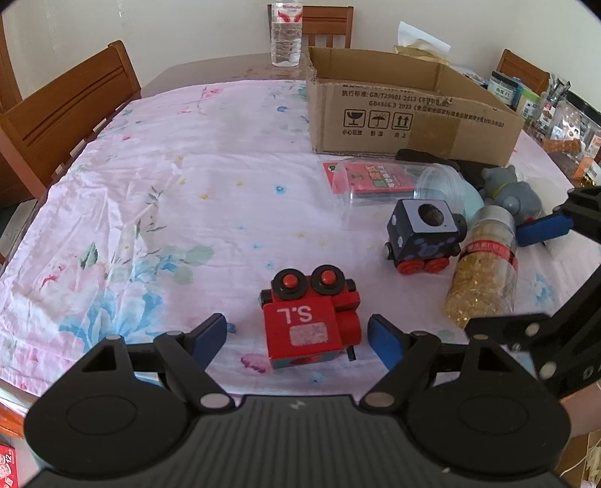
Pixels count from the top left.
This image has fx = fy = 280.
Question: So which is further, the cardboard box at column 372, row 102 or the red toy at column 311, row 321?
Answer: The cardboard box is more distant.

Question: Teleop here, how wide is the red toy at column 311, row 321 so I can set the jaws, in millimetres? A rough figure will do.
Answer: 46 mm or so.

